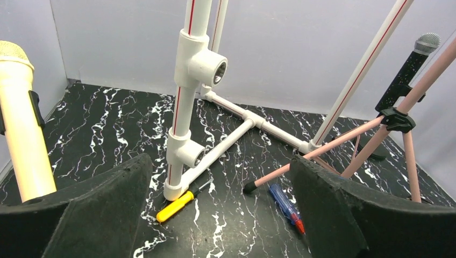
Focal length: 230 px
Measured at the fingertips, my distance to the yellow microphone at <21, 119> is 0.26m.
